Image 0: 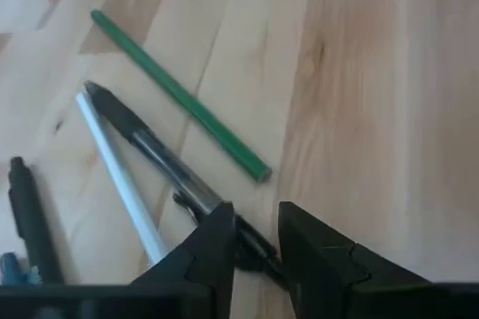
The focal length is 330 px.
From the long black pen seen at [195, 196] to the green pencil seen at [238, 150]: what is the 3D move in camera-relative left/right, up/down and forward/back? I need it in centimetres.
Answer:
right: 1.6 cm / up: 1.7 cm / forward: 0.5 cm
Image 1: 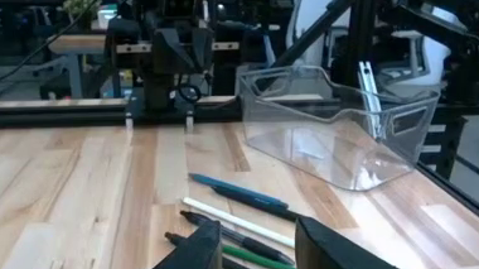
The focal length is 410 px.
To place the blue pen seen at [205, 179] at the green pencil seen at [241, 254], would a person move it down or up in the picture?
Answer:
down
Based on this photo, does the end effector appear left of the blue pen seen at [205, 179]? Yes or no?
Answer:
no
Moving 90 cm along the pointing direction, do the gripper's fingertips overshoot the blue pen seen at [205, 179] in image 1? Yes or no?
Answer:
yes
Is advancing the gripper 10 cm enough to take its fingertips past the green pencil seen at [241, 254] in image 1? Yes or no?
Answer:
no
